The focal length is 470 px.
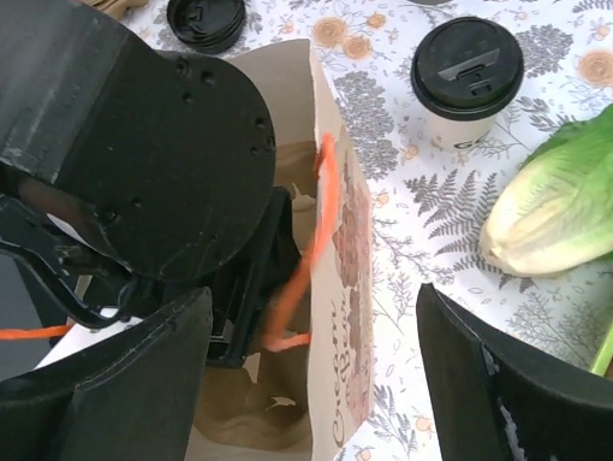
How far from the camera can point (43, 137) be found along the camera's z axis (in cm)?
8.9

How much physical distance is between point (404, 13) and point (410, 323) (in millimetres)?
343

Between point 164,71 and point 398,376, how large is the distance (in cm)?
40.0

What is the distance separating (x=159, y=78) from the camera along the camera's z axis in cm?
10.0

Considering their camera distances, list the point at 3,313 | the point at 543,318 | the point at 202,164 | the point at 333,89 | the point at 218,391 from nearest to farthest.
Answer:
the point at 202,164 < the point at 218,391 < the point at 543,318 < the point at 333,89 < the point at 3,313

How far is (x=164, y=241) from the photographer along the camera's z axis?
0.371 ft

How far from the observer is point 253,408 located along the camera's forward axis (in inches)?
12.71

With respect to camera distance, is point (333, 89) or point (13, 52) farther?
point (333, 89)

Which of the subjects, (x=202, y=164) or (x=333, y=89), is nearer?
(x=202, y=164)

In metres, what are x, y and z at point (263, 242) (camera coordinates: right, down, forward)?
(-0.020, 0.006, 0.228)

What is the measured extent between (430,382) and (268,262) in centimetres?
12.3

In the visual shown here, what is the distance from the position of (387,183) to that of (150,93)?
407 millimetres

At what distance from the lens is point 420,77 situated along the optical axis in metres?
0.38

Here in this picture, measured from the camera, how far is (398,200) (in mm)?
482

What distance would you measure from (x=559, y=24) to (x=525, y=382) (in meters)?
0.53

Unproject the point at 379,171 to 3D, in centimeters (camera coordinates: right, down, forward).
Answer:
(7.6, -6.1, 49.5)

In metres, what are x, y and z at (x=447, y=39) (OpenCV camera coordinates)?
(0.116, -0.157, 0.385)

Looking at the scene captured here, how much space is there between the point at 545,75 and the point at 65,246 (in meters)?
0.48

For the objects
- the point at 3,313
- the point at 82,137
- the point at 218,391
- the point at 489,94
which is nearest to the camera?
the point at 82,137

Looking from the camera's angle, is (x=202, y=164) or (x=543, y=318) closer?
(x=202, y=164)

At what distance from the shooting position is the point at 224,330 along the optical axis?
207mm

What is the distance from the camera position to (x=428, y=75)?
379mm

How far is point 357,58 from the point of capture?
1.747 feet
